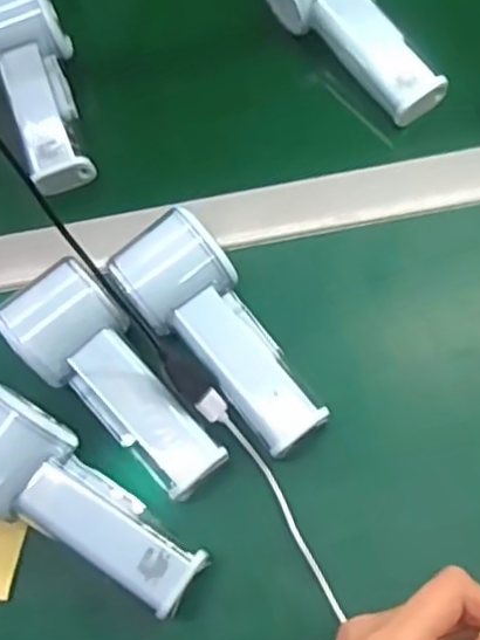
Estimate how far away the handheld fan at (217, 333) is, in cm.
43.3
